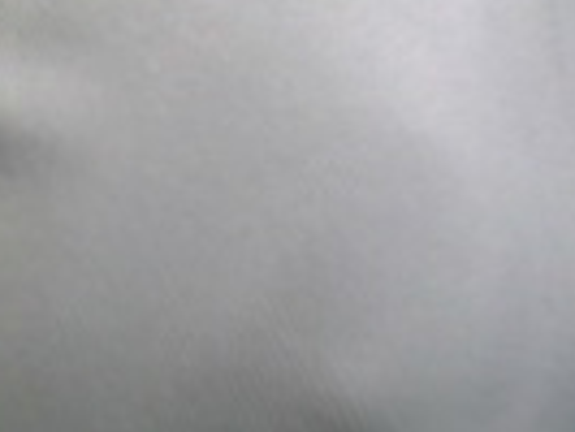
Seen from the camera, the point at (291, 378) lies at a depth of 2.5 in.
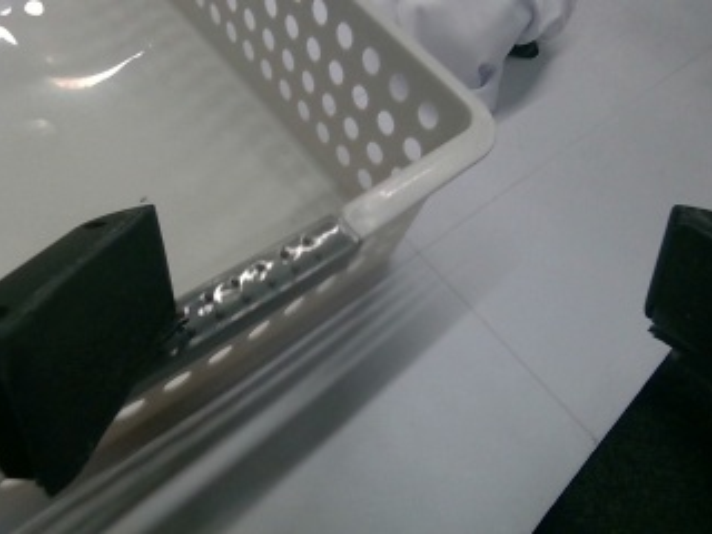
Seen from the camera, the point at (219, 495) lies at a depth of 6.2 in.
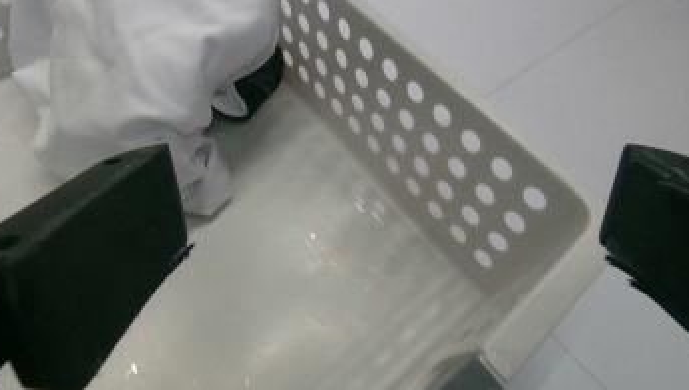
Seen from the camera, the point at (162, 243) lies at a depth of 3.3 in.
